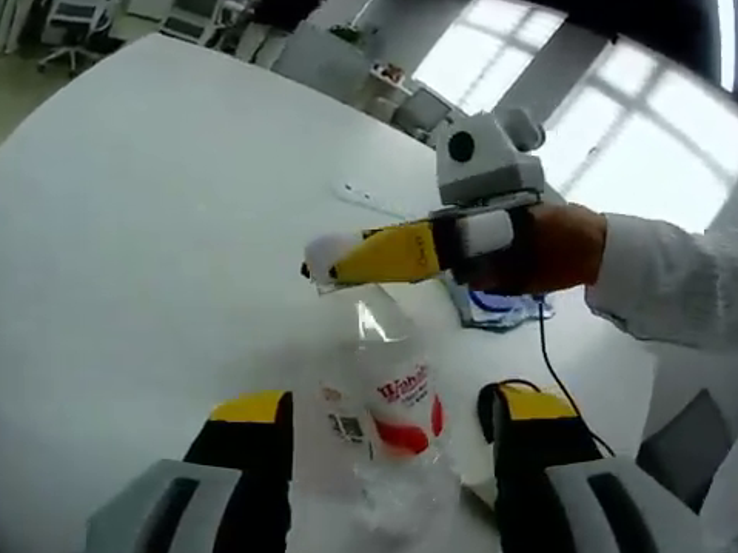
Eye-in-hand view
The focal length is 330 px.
1. Could you tell me how far apart the surface at (424, 233) and the white counter at (122, 239) really are? No need to be exact.
Roughly 9 in
2. Depth reading at the white counter at (122, 239)? No need to be exact.
Roughly 8 in
3. How far does the surface at (125, 187) sit from the surface at (650, 356)? No need to be exact.
Roughly 78 in
4. depth of the surface at (218, 351)
No need to be exact.
Roughly 8 in
